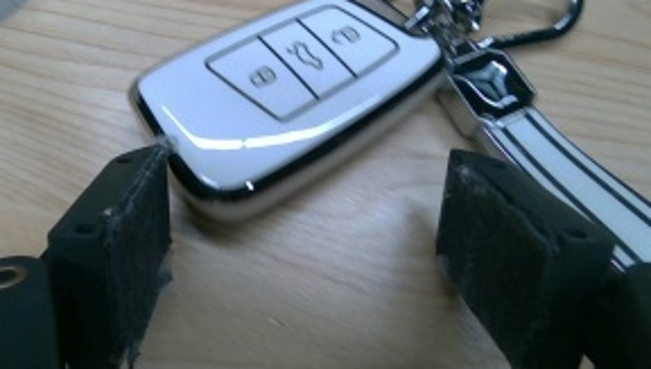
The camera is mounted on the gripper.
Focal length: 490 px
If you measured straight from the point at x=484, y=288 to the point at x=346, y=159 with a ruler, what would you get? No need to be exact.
5 cm
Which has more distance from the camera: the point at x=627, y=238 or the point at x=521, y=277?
the point at x=627, y=238
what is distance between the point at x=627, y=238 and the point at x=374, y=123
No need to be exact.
5 cm
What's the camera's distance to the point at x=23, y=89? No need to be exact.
11 cm
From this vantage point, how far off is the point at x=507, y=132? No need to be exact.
12 cm
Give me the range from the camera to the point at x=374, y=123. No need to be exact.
11 cm
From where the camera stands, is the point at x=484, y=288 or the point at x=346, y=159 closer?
the point at x=484, y=288
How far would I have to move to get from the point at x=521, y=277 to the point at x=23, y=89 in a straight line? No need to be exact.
12 cm
